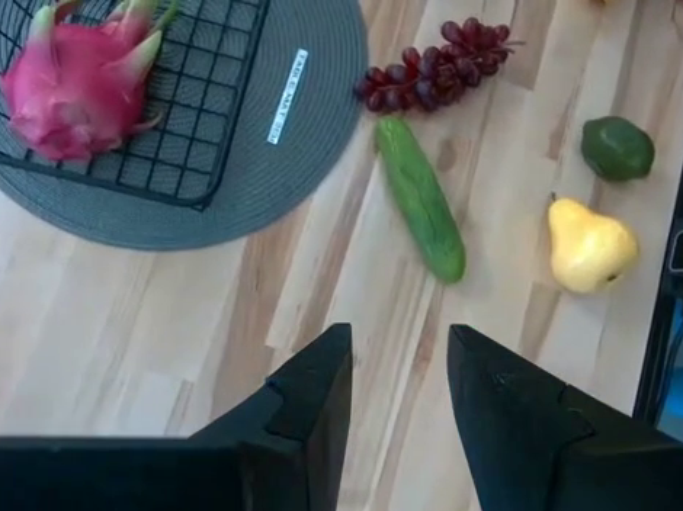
the dragon fruit in-plane gripper correction: Left: 8 inches; up: 3 inches
the cucumber forward separation from the fingertips along the gripper's axis: 12 inches
end effector to the dragon fruit axial: 10 inches
the yellow pear forward offset from the gripper tips along the gripper's axis: 11 inches
the yellow pear left/right of gripper: Right
